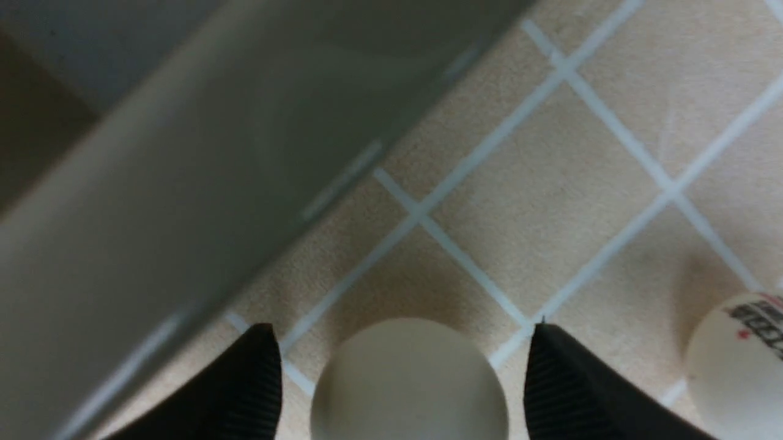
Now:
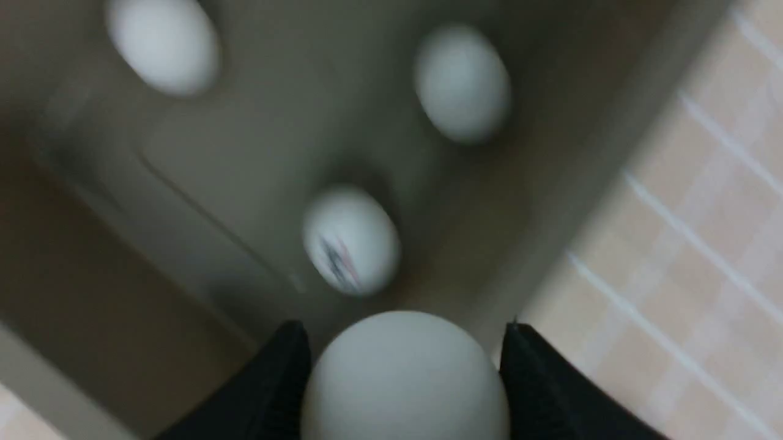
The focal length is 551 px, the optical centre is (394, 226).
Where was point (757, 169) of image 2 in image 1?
out of view
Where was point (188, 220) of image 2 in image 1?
out of view
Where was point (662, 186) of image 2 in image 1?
out of view
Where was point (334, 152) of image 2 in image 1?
out of view
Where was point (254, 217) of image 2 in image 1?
out of view
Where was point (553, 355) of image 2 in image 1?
on the gripper
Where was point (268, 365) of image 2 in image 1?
on the gripper
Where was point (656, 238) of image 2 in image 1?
out of view
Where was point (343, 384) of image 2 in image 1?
moved
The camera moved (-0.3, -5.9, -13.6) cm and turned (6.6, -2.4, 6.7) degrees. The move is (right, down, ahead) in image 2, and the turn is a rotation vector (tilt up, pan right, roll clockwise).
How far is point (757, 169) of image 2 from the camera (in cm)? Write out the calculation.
Match in image 1: out of view, so can't triangulate
Estimated depth ≈ 27.4 cm
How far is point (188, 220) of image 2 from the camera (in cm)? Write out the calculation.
Match in image 1: out of view, so can't triangulate
Estimated depth ≈ 25.7 cm
